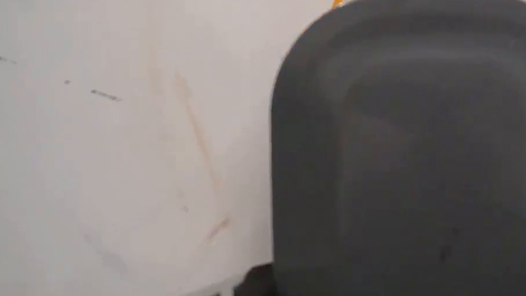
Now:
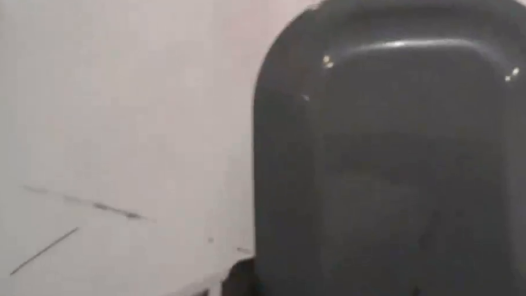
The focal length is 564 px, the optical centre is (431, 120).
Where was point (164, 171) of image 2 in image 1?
[29, 13]
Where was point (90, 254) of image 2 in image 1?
out of view
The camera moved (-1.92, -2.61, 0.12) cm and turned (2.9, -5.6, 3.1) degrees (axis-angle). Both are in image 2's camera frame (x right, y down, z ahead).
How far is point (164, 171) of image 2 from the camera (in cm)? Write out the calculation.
Same point in image 1: (29, 13)
Lens distortion: too large to triangulate
Depth by eye ≈ 13.2 cm
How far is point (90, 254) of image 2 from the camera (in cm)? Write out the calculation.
Same point in image 1: out of view, so can't triangulate
Depth by eye ≈ 13.4 cm
